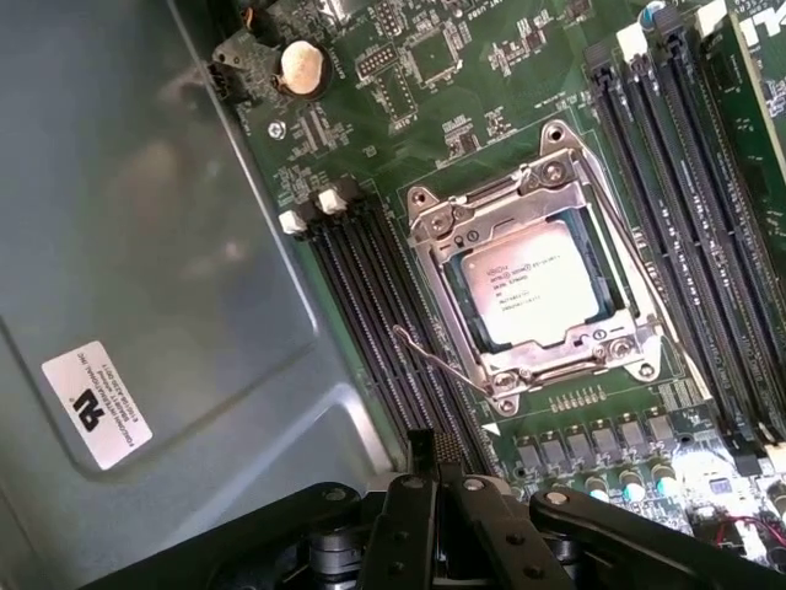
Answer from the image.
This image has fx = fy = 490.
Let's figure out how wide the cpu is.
Around 4 centimetres across.

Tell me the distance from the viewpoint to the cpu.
It's roughly 18 centimetres from the lens.

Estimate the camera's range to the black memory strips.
It's 21 centimetres away.

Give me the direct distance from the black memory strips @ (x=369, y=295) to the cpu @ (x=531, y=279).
I'd say 7 centimetres.

